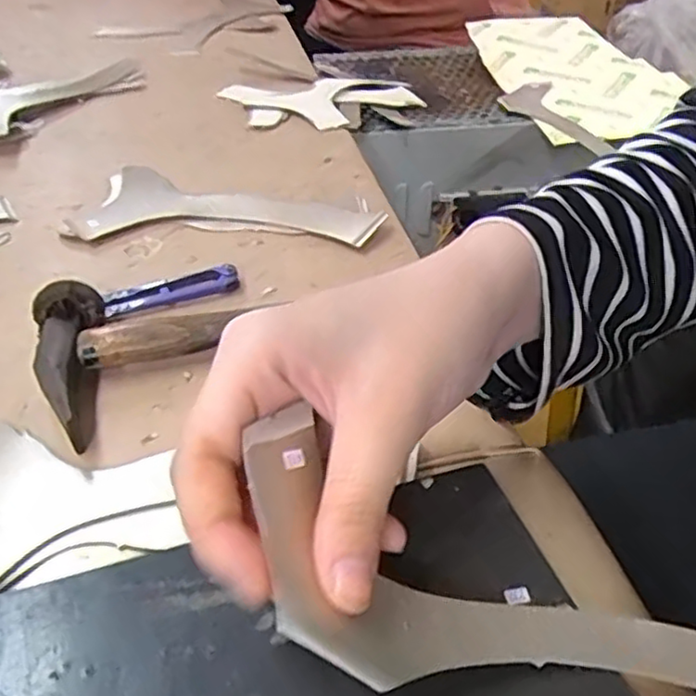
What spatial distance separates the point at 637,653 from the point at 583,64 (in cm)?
65.5

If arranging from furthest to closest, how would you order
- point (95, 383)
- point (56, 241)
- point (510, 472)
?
point (56, 241)
point (95, 383)
point (510, 472)

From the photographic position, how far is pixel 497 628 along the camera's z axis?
0.206m

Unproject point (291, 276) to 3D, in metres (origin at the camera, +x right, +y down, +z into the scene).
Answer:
(-0.032, -0.041, 0.404)

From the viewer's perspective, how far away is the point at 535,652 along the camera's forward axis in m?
0.202

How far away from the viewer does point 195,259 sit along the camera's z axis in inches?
16.50

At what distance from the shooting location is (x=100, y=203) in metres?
0.477

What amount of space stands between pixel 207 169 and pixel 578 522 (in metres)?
0.364

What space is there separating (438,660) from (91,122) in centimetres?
53.1

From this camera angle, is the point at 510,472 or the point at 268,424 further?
the point at 510,472

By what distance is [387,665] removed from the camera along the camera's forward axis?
0.182m

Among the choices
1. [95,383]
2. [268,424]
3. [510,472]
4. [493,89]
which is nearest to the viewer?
[268,424]

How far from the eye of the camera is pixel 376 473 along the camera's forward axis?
191 mm

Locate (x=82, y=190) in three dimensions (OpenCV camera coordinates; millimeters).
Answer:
(-182, -108, 485)

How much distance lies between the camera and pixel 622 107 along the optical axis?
64.3 cm

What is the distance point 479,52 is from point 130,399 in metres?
0.583

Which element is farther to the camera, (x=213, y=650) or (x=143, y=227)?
(x=143, y=227)

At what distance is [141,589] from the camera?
22.5 cm

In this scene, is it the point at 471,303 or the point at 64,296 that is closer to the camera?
the point at 471,303

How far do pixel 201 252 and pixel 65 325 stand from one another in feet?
0.373

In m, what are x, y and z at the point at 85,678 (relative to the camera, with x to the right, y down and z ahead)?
(-0.076, 0.096, 0.203)

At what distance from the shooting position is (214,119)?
22.61 inches

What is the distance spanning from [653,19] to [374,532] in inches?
96.82
